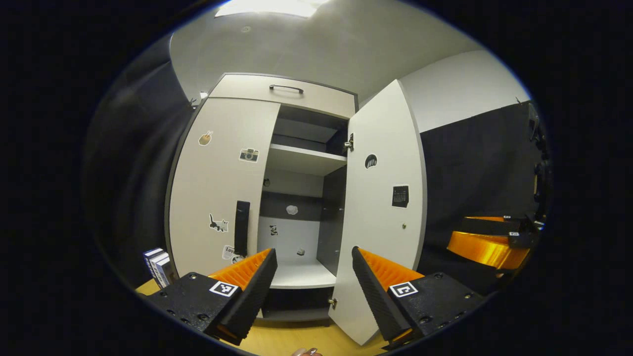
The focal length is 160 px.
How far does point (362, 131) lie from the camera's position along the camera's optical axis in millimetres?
385

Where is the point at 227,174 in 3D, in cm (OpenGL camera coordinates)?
(-21.5, 1.4, -34.3)

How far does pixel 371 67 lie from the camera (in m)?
1.237

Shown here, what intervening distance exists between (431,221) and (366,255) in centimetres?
105.4

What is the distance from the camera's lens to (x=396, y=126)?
0.260 meters

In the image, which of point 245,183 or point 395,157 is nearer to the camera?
point 395,157

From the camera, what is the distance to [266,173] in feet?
2.269

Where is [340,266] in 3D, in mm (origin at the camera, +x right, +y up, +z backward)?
(72, -286, -394)

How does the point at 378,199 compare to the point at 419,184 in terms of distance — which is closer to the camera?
the point at 419,184

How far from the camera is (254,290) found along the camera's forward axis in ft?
0.245

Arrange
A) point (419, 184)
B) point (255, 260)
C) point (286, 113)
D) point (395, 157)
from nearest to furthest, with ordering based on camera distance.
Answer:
point (255, 260), point (419, 184), point (395, 157), point (286, 113)

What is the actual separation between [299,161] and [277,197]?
0.795 ft

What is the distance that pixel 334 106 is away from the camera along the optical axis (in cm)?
47.7

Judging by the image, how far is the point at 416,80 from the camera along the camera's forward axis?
1108 mm

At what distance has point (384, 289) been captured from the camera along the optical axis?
7.1cm

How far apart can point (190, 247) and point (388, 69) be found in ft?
7.061

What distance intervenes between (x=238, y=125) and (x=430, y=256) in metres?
1.301

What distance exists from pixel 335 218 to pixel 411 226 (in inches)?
14.04

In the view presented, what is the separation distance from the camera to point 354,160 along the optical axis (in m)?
0.420

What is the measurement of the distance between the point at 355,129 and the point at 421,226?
1.146 ft

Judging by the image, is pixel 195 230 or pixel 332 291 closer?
pixel 195 230

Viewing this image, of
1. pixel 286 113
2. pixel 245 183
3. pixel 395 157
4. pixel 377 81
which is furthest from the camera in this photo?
pixel 377 81

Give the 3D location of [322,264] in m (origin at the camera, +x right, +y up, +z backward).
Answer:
(0.027, -0.414, -0.594)
